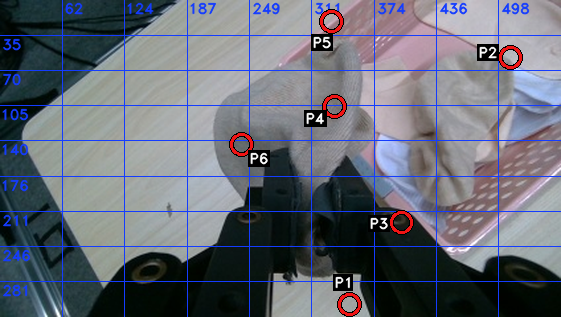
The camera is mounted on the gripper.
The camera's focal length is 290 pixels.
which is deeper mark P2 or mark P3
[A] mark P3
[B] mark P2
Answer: [B]
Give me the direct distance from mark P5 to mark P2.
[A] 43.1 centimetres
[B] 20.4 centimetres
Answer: [B]
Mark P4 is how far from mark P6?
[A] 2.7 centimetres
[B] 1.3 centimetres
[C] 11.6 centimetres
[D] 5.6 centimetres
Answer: [D]
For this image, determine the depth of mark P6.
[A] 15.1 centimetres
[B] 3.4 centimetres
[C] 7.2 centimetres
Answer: [A]
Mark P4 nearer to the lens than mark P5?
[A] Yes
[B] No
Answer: [A]
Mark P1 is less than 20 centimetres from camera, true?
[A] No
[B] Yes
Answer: [A]
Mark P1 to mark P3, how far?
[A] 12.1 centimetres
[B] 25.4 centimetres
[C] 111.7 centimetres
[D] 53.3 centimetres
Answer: [B]
